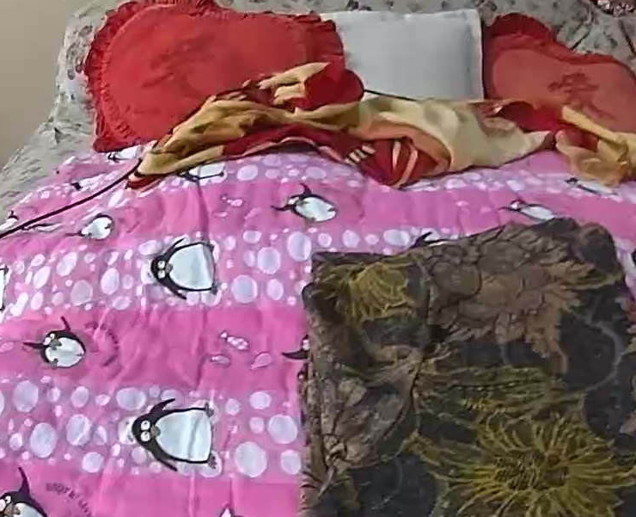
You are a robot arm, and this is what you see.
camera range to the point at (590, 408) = 265 mm
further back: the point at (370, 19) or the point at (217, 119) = the point at (370, 19)
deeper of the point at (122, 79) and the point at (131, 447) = the point at (122, 79)
